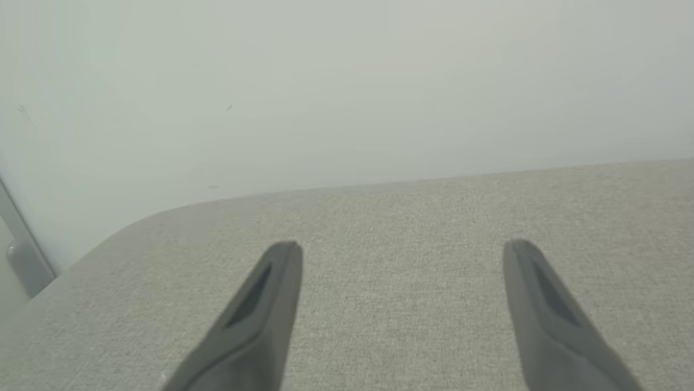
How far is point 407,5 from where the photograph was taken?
23.46 inches

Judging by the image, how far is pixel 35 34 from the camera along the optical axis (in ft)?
2.416

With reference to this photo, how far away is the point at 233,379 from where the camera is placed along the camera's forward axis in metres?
0.077

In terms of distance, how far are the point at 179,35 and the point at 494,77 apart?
15.76 inches

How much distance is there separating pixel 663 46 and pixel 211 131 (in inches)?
23.25

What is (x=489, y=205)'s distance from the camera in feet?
1.328

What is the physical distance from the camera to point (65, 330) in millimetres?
389

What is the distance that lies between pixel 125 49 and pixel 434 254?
21.70 inches

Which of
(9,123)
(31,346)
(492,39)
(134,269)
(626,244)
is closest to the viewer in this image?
(626,244)

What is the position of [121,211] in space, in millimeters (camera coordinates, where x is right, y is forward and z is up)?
(-351, 857, -25)

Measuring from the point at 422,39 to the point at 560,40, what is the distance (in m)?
0.161

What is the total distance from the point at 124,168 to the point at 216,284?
495mm

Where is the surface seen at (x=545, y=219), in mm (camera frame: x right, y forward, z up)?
(149, 365, -17)

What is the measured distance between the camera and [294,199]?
51.3 cm

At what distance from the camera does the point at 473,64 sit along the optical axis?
1.990ft

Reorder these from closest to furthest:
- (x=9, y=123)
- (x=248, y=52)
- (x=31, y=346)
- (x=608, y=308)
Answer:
(x=608, y=308)
(x=31, y=346)
(x=248, y=52)
(x=9, y=123)

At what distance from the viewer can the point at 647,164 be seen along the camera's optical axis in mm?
413

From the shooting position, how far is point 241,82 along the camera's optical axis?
0.697m

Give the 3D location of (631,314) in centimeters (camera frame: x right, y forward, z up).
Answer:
(15.5, 25.6, -6.5)

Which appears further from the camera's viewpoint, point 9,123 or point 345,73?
point 9,123

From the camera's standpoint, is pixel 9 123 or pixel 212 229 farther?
pixel 9 123

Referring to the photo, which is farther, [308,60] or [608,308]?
[308,60]

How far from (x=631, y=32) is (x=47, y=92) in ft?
2.549
